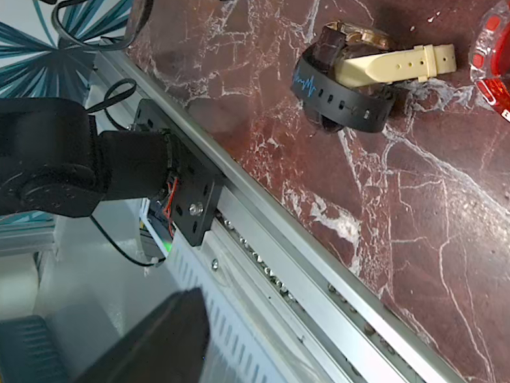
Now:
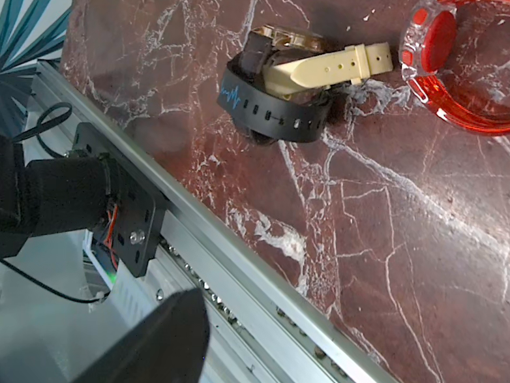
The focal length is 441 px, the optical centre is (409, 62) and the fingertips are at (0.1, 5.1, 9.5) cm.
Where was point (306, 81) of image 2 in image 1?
[379, 76]
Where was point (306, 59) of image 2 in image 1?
[379, 55]
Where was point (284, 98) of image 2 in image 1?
[355, 90]
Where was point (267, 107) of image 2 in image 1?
[340, 97]
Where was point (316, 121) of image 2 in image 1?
[383, 114]
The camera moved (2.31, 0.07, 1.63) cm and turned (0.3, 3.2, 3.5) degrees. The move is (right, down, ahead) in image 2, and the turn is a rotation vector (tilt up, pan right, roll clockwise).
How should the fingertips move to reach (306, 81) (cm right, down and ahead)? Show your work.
In image 1: (379, 76)
Lens distortion: small
Corrected for the turn = (379, 76) rotated by (-0.3, -3.2, -3.5) degrees = (355, 81)
Shift in x = 355 − 306 = 49 px
Pixels from centre = 355 − 409 = -54 px
Depth = (focal length × move right − pixels from centre × move ahead) / shift = (441 × 2.31 − (-54) × 1.63) / 49 = (1018.71 − (-88.02)) / 49 = 1106.73 / 49 = 22.6 cm
Right of the camera = (x − centre x) × depth / focal length = (306 − 409) × 22.6 / 441 = -5.3 cm
Down from the camera = (y − centre y) × depth / focal length = (81 − 62) × 22.6 / 441 = 1.0 cm
Offset = (right, down, depth) − fingertips = (-5.3, 1.0, 22.6) − (0.1, 5.1, 9.5) = (-5.4, -4.1, 13.1) cm
Between the fingers? no
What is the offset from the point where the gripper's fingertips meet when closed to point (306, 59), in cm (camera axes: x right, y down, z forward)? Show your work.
In image 1: (379, 55)
Lens distortion: small
Corrected for the turn = (379, 55) rotated by (-0.3, -3.2, -3.5) degrees = (354, 60)
Shift in x = 354 − 306 = 48 px
Pixels from centre = 354 − 409 = -55 px
Depth = (focal length × move right − pixels from centre × move ahead) / shift = (441 × 2.31 − (-55) × 1.63) / 48 = (1018.71 − (-89.65)) / 48 = 1108.36 / 48 = 23.1 cm
Right of the camera = (x − centre x) × depth / focal length = (306 − 409) × 23.1 / 441 = -5.4 cm
Down from the camera = (y − centre y) × depth / focal length = (59 − 62) × 23.1 / 441 = -0.2 cm
Offset = (right, down, depth) − fingertips = (-5.4, -0.2, 23.1) − (0.1, 5.1, 9.5) = (-5.5, -5.3, 13.6) cm
Between the fingers? no
